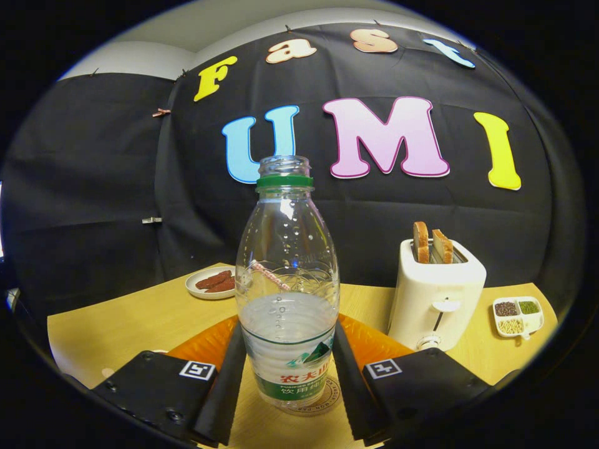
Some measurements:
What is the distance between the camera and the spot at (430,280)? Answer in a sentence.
I'd estimate 18.8 centimeters.

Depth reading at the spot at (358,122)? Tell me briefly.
Somewhere near 51.9 centimeters.

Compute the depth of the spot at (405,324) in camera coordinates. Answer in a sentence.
It's about 20.8 centimeters away.

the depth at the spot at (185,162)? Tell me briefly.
Around 86.8 centimeters.

